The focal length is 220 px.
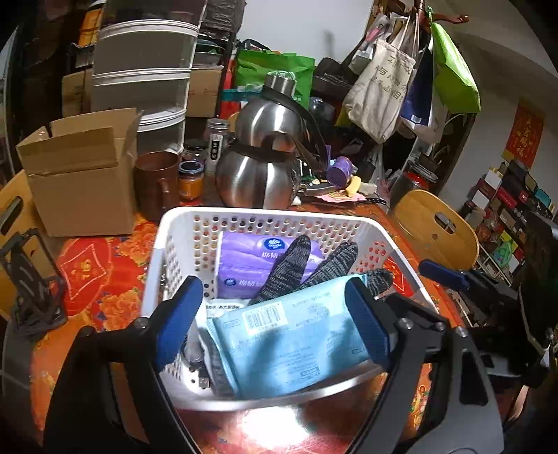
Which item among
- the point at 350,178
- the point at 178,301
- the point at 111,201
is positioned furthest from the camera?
the point at 350,178

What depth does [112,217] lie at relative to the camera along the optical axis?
286 mm

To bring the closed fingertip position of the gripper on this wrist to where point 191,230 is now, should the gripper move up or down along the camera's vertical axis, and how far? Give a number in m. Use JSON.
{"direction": "up", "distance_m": 0.023}

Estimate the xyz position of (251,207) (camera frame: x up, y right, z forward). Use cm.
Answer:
(2.4, -3.7, 36.3)

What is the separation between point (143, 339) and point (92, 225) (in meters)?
0.342

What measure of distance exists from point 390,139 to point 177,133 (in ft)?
2.815

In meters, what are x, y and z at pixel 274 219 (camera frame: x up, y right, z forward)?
(0.002, 0.002, 0.272)

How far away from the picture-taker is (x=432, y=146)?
1666 millimetres

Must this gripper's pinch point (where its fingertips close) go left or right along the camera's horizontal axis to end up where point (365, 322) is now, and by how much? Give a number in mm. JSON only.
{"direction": "right", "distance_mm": 43}

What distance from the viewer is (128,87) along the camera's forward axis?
0.875ft

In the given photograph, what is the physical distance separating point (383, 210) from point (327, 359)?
59.8cm

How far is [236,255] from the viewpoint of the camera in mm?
217

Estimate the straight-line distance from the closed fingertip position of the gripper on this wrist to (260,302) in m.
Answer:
0.071

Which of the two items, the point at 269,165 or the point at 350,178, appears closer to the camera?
the point at 269,165

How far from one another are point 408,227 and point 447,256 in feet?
0.656

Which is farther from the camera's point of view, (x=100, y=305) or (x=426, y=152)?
(x=426, y=152)

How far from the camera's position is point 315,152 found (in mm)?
357

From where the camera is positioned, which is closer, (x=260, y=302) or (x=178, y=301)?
(x=178, y=301)

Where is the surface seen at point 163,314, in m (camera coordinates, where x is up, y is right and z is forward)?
(-0.041, -0.048, 0.080)

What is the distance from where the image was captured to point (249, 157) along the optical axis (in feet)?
1.128

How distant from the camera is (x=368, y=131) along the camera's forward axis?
2.363 ft

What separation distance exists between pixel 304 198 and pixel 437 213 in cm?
56.3

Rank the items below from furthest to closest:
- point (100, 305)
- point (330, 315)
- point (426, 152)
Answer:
point (426, 152), point (100, 305), point (330, 315)

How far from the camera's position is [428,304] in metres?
0.196

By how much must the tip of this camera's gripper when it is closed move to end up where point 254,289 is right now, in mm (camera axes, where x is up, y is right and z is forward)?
(-32, -18, 73)

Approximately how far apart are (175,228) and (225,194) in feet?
0.534

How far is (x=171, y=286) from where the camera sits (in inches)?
8.18
